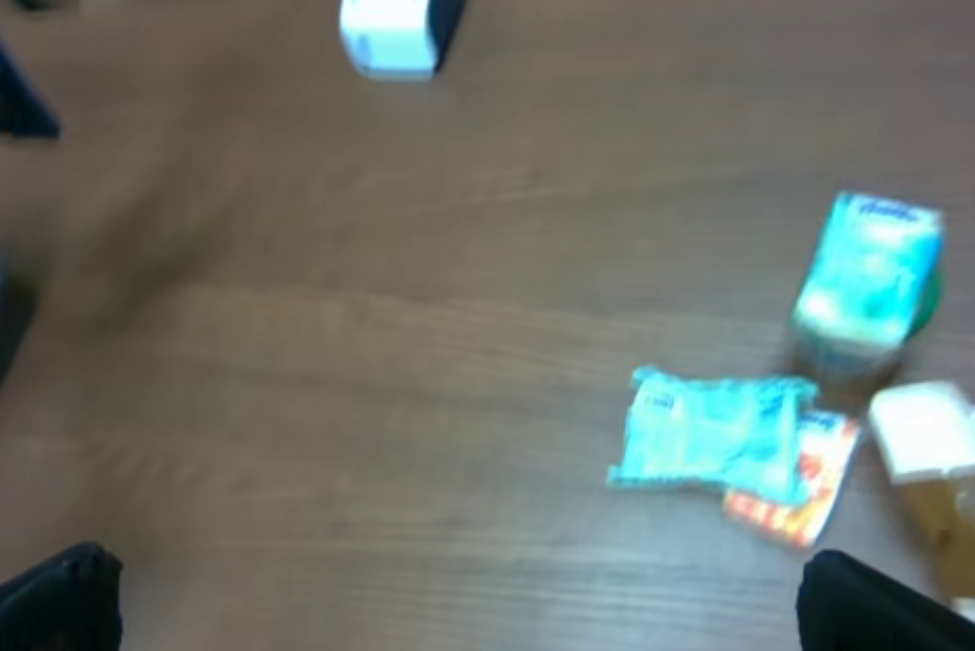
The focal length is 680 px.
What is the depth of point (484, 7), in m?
0.645
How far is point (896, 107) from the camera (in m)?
0.478
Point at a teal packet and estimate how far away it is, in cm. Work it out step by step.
Location: (712, 430)
Endpoints: (625, 424), (798, 441)
Span in the image = sqrt((798 - 625)**2 + (441 - 424)**2) = 174 px
Physical span ~ 10.1 cm
Depth = focal length * physical span / span in the image = 680 * 10.1 / 174 = 39.5 cm
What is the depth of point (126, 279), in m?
0.668
